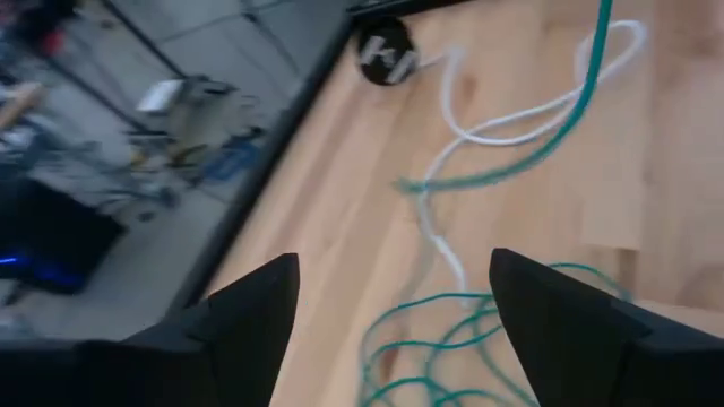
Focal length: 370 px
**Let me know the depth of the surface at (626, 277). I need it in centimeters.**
21.9 centimeters

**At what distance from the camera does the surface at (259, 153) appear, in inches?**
17.8 inches

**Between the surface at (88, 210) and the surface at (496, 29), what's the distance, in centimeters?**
231.6 centimeters

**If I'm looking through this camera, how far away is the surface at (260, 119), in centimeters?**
208.8 centimeters

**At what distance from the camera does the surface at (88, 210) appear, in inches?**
78.6 inches

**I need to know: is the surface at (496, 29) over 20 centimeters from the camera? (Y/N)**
Y

